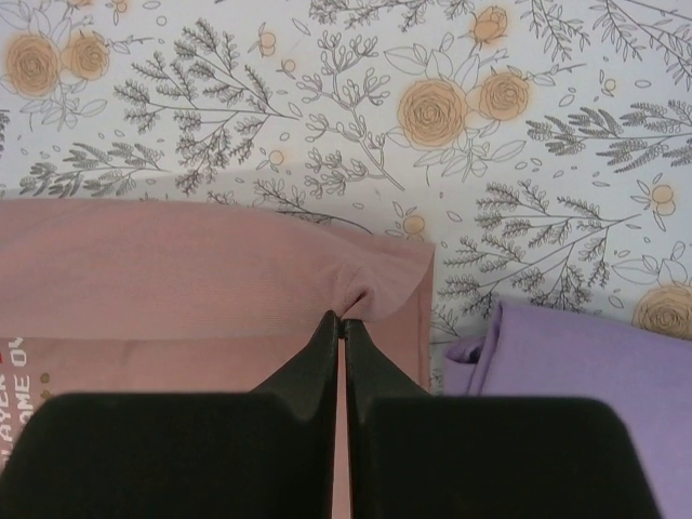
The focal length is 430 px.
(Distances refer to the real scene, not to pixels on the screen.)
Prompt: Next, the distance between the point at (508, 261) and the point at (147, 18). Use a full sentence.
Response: The distance of the point at (508, 261) from the point at (147, 18) is about 26.6 centimetres.

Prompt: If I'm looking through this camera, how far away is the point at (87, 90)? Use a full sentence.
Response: The point at (87, 90) lies at roughly 27.2 centimetres from the camera.

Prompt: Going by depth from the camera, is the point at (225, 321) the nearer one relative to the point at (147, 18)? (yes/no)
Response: yes

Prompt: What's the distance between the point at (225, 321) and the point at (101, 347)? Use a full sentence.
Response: The segment joining the point at (225, 321) and the point at (101, 347) has a length of 16.2 centimetres.

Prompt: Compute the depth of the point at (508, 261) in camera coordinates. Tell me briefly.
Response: The point at (508, 261) sits 25.2 centimetres from the camera.

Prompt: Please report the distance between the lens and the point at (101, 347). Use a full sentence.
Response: The point at (101, 347) has a depth from the camera of 29.1 centimetres.

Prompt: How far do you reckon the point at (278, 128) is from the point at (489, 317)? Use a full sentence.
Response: Measured point to point, the point at (278, 128) and the point at (489, 317) are 17.3 centimetres apart.

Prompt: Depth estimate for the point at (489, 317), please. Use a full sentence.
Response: The distance from the camera to the point at (489, 317) is 25.8 centimetres.

